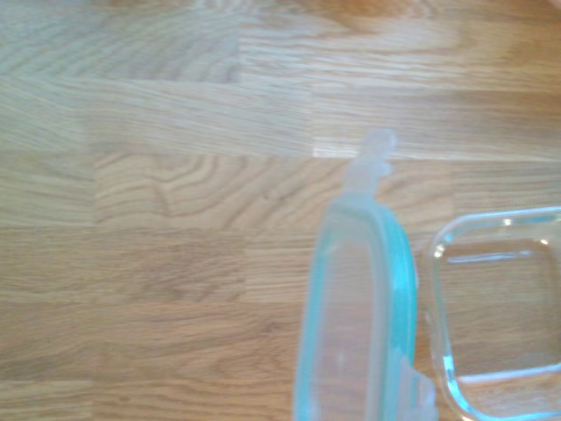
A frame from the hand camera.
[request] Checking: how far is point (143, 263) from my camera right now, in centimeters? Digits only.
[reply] 35.8
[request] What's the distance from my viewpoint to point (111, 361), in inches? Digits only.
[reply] 13.8
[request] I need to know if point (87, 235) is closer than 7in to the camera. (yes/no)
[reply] No
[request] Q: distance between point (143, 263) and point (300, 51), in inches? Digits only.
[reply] 7.3
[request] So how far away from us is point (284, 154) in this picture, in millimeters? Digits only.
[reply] 371
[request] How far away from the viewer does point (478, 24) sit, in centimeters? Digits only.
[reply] 39.0
